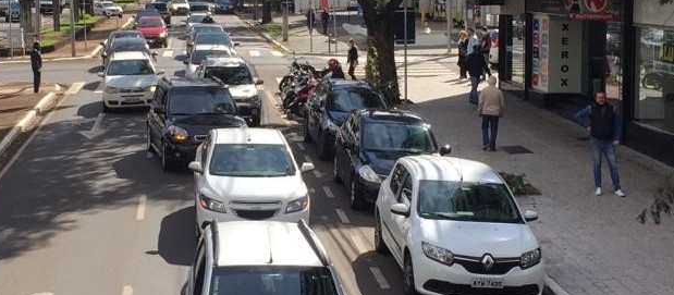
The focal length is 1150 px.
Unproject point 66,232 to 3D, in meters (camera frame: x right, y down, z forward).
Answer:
(-4.06, 1.28, 17.13)

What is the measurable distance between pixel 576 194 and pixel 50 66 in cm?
3114

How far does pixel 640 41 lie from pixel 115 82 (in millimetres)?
14111

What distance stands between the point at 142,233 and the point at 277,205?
2374mm

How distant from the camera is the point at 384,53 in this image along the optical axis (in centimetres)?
3294

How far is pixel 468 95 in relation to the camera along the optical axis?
35519 mm

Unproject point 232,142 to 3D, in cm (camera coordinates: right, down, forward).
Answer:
(-160, -8, 1756)

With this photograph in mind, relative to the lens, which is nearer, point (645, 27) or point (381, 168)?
point (381, 168)

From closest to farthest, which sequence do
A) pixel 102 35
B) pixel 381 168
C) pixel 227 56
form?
pixel 381 168
pixel 227 56
pixel 102 35

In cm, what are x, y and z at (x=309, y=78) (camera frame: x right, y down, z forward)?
(-75, -187, 3124)

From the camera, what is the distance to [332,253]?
16386mm

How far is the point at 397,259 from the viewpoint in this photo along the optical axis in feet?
48.5

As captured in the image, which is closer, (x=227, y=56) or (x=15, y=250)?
(x=15, y=250)

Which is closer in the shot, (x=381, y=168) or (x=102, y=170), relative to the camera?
(x=381, y=168)

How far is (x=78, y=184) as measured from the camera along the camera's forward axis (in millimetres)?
21137

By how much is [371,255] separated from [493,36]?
1147 inches

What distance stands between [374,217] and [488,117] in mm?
6196

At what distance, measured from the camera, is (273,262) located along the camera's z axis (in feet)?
34.6

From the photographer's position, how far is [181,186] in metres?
21.0

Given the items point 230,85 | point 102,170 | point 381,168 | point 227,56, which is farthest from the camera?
point 227,56

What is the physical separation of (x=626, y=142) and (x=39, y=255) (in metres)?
14.1

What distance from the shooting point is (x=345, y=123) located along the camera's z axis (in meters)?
21.5

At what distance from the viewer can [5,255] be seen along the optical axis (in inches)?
617
